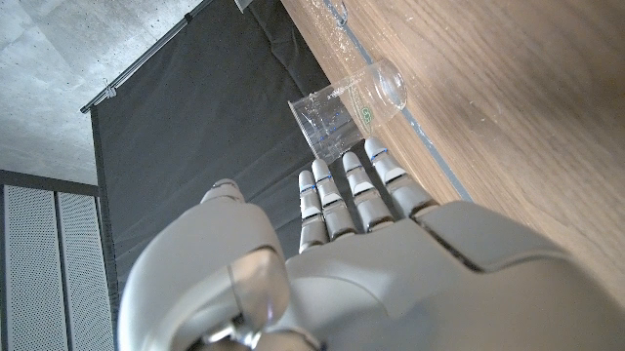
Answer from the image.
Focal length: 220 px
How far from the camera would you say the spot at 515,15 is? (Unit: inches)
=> In camera coordinates, the spot at 515,15 has a depth of 4.3 in.
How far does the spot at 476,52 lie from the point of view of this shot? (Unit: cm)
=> The range from the camera to the spot at 476,52 is 14.1 cm.
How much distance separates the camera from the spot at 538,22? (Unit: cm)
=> Seen from the camera, the spot at 538,22 lies at a depth of 10.3 cm.
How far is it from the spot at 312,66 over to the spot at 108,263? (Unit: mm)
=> The direct distance between the spot at 312,66 and the spot at 108,263 works out to 853 mm.
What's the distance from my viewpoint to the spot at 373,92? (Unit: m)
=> The z-distance from the camera to the spot at 373,92 is 0.245 m.
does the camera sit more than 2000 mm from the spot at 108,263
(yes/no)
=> No
